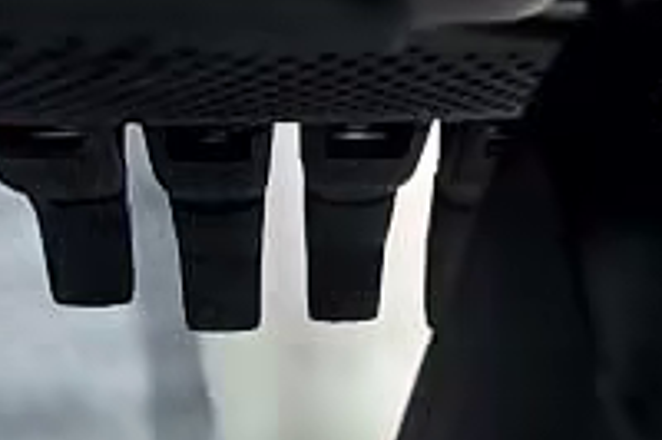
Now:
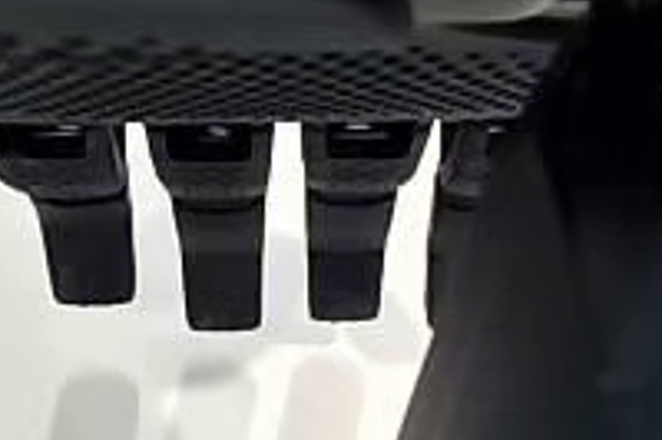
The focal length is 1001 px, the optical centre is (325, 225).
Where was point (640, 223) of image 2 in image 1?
on the gripper
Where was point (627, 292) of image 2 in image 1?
on the gripper
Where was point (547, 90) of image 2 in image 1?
on the gripper
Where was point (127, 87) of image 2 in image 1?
on the gripper
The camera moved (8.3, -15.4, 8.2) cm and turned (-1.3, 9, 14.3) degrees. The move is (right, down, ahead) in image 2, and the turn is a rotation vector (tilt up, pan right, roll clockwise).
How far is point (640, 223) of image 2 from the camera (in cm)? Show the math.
In image 1: it moves with the camera, so can't triangulate
Depth by eye ≈ 7.1 cm
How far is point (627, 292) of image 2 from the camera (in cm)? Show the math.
In image 1: it moves with the camera, so can't triangulate
Depth by eye ≈ 7.2 cm
